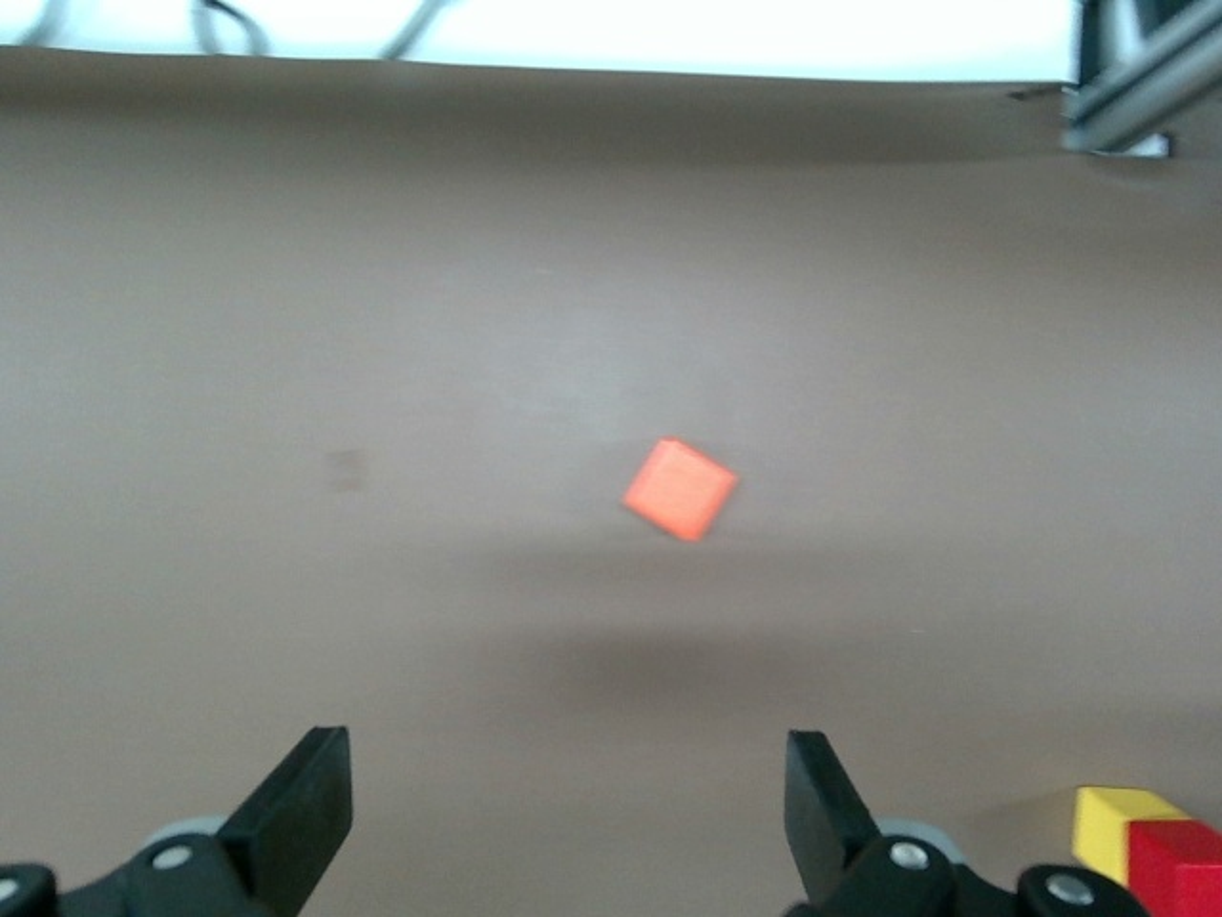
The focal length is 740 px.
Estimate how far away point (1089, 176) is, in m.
0.492
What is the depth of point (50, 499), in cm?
51.1
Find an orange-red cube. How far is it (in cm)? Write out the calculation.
Location: (680, 488)
Opposite edges: (642, 466), (717, 512)
Size in the image = √((717 − 642)² + (512 − 466)²) = 88 px
True size ≈ 5.5 cm
Depth = focal length × true size / size in the image = 740 × 5.5 / 88 = 46.2 cm
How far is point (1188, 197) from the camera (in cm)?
49.2
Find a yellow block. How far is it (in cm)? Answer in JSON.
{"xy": [1104, 810], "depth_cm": 49.3}
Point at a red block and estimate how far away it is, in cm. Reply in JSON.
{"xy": [1173, 854], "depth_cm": 43.4}
